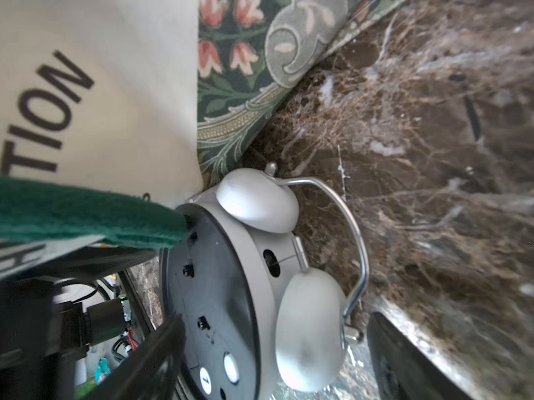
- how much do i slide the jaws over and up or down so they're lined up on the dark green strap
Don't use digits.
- left: seventy millimetres, then up: fifty-eight millimetres
